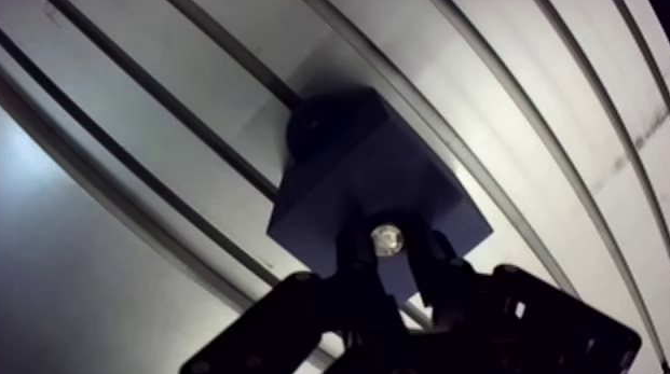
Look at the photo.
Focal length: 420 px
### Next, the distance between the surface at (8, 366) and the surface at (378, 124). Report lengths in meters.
0.464

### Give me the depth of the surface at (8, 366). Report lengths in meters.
0.319

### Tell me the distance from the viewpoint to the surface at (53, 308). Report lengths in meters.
0.280

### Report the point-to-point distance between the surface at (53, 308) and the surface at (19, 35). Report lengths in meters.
0.222

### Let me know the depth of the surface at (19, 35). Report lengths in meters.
0.202

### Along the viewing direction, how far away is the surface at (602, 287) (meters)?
0.286

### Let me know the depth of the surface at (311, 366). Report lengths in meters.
0.300

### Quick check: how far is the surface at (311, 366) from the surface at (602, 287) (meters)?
0.249

